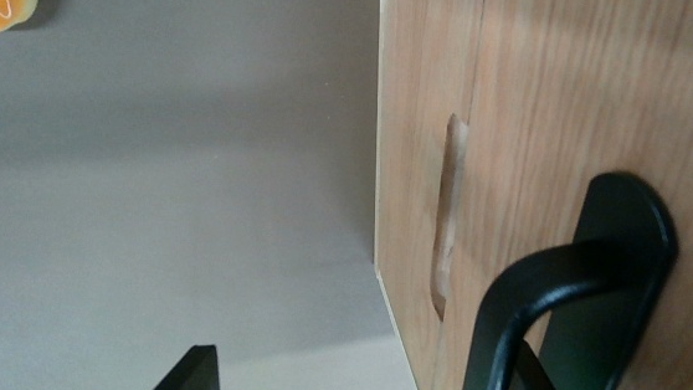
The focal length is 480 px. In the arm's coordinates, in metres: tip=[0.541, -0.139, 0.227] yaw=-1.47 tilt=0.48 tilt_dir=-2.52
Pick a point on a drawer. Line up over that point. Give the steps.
Drawer: at (614, 104)
Spot straight below the gripper: (296, 83)
Offset right in the picture ≈ 0.065 m
Offset up in the picture ≈ 0.083 m (measured parallel to the ground, though from here the point appears below the landing spot)
Picture right, in the arm's axes = (cos(yaw), sin(yaw)) = (cos(-1.47), sin(-1.47)) = (0.101, -0.995)
Picture up, in the arm's axes = (-sin(yaw), cos(yaw)) = (0.995, 0.101)
Move = offset right * picture right + offset up * picture up = 0.065 * (0.101, -0.995) + 0.083 * (0.995, 0.101) = (0.089, -0.056) m
Goal = tip + move = (0.541, -0.139) + (0.089, -0.056) = (0.630, -0.195) m
Length of the move = sqrt(0.089^2 + (-0.056)^2) = 0.105 m
Lined up before moving (within 0.02 m)? 0.105 >= 0.02, so no
